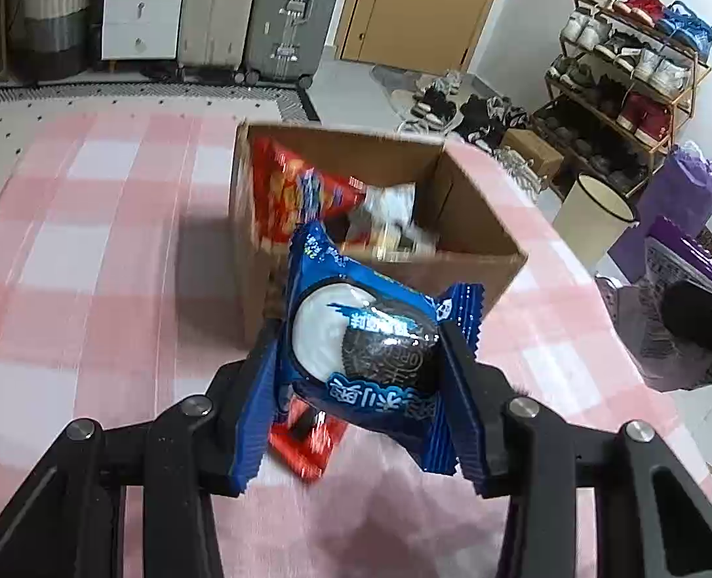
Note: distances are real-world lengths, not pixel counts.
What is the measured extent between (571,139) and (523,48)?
954 millimetres

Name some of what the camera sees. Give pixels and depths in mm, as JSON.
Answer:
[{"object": "purple bag", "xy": [680, 201], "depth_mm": 1080}, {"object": "pink checked table", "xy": [65, 285], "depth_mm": 275}, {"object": "blue cookie packet", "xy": [365, 332], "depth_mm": 114}, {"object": "open cardboard box", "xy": [476, 221], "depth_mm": 336}, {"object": "red packet", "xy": [305, 436], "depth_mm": 245}, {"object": "shoe rack", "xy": [629, 77], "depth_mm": 1178}]

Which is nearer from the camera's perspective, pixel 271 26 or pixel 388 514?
pixel 388 514

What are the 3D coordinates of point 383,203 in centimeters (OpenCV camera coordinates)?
(2.4, -7.6, 35.3)

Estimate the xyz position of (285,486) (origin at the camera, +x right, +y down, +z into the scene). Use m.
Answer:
(-0.045, 0.129, 0.236)

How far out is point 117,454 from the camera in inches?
2.67

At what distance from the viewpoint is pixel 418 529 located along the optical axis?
235 millimetres

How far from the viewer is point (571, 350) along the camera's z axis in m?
0.379

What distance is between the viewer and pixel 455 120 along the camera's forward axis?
6.394ft

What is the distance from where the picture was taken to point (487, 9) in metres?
2.100

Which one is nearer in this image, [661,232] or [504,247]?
[661,232]

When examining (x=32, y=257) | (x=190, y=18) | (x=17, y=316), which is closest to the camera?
(x=17, y=316)

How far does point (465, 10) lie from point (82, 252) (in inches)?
104.89

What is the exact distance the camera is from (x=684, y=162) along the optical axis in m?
1.057

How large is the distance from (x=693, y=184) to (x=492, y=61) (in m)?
1.765

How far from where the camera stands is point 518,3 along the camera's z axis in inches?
76.80

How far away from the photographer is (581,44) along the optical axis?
129.3 cm

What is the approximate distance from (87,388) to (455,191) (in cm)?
35.0
